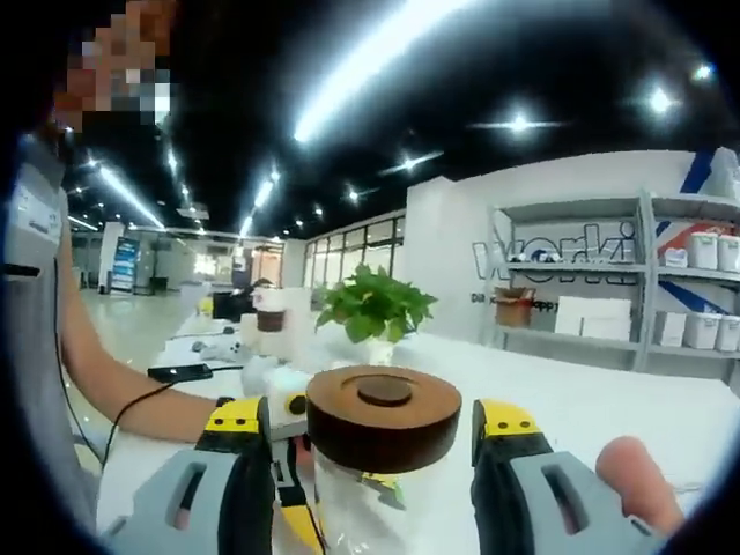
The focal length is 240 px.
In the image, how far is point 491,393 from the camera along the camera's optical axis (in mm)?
505

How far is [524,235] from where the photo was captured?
2.29 meters

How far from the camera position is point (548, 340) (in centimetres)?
195.1

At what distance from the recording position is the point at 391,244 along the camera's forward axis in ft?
15.68

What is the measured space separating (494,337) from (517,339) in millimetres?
262

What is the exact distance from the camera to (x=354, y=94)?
1887 millimetres

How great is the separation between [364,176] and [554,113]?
291.5cm

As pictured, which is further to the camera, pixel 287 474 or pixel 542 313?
pixel 542 313

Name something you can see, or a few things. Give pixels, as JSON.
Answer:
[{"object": "table", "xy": [601, 405]}]

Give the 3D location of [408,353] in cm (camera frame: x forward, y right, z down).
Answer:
(86.7, 10.5, 24.7)

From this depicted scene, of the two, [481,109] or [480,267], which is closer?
[481,109]

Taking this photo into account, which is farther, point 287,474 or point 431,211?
point 431,211

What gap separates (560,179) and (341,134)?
264.3 centimetres

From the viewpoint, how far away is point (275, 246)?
6.02 m

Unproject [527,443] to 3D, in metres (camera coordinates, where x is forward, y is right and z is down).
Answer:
(0.060, 0.051, 0.055)

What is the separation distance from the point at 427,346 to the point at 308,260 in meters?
6.07

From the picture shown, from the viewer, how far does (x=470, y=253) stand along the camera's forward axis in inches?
114.56

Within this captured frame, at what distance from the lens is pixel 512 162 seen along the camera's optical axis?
245.6 centimetres
